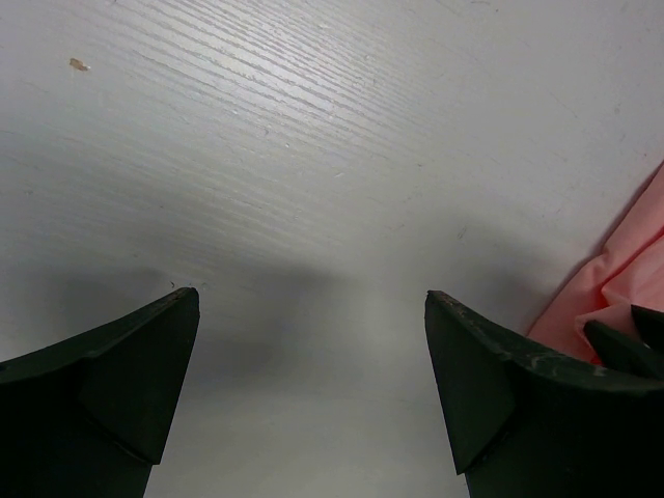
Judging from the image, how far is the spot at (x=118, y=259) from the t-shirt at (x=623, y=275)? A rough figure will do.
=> 290 millimeters
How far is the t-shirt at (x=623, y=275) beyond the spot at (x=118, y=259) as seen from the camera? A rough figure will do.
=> 72 millimeters
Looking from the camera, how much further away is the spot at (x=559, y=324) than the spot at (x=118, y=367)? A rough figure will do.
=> 164 millimeters
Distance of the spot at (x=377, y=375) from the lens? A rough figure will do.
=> 242 millimeters
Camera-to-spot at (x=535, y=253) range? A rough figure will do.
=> 252 millimeters
